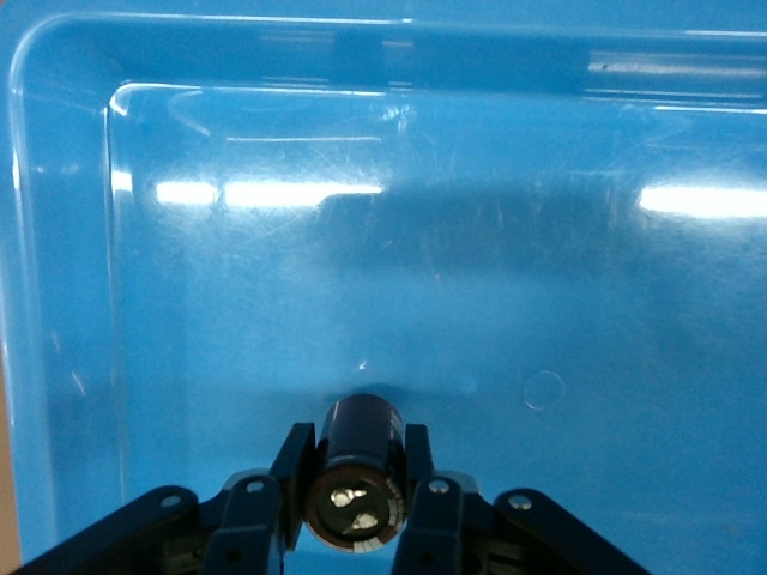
Does the capacitor need to move down or up in the image so that it reaches the blue tray seen at column 481, row 212?

up

In image coordinates, is the capacitor located right or left of the blue tray seen at column 481, row 212?

left

Is the capacitor thinner than 1 cm in width?

no

